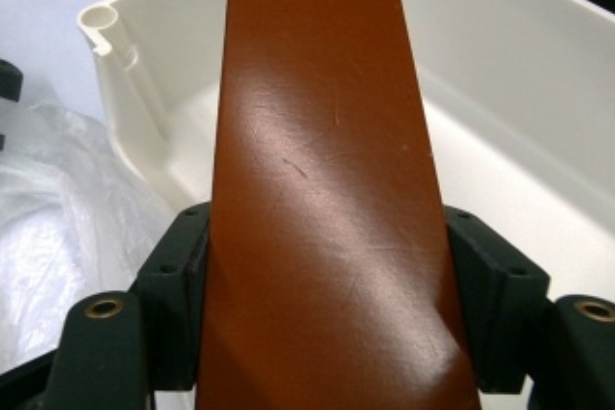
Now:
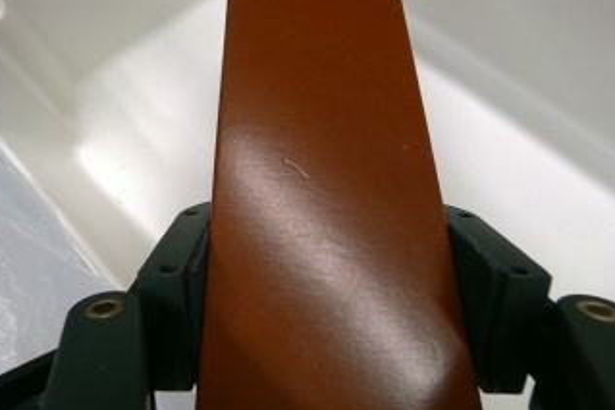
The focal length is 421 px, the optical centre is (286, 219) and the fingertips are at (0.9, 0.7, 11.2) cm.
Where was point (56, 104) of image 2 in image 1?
[157, 128]
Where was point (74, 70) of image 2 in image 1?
[169, 104]
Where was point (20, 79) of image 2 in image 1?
[141, 108]
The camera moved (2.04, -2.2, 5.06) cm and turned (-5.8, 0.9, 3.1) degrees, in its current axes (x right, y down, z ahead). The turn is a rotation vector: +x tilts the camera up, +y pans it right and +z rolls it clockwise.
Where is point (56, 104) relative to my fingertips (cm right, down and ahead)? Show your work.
Same point in image 1: (157, 128)
Lens distortion: small
Without the rotation = (157, 128) rotated by (5.8, -0.9, -3.1) degrees = (140, 89)
Parallax in x = 140 - 56 = 84 px
Pixels from centre = 140 - 286 = -146 px
Depth = (focal length · move right - pixels from centre · move ahead) / parallax = (421 · 2.04 - (-146) · 5.06) / 84 = (858.84 - (-738.76)) / 84 = 1597.6 / 84 = 19.0 cm
Right of the camera = (x - centre x) · depth / focal length = (56 - 286) · 19.0 / 421 = -10.4 cm
Down from the camera = (y - centre y) · depth / focal length = (104 - 219) · 19.0 / 421 = -5.2 cm
Offset = (right, down, depth) - fingertips = (-10.4, -5.2, 19.0) - (0.9, 0.7, 11.2) = (-11.3, -5.9, 7.8) cm
Between the fingers? no
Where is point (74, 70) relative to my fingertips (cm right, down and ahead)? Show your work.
Same point in image 1: (169, 104)
Lens distortion: small
Without the rotation = (169, 104) rotated by (5.8, -0.9, -3.1) degrees = (150, 63)
Parallax in x = 150 - 74 = 76 px
Pixels from centre = 150 - 286 = -136 px
Depth = (focal length · move right - pixels from centre · move ahead) / parallax = (421 · 2.04 - (-136) · 5.06) / 76 = (858.84 - (-688.16)) / 76 = 1547 / 76 = 20.4 cm
Right of the camera ≈ -10.4 cm
Down from the camera ≈ -7.3 cm
Offset = (right, down, depth) - fingertips = (-10.4, -7.3, 20.4) - (0.9, 0.7, 11.2) = (-11.3, -8.0, 9.2) cm
Between the fingers? no
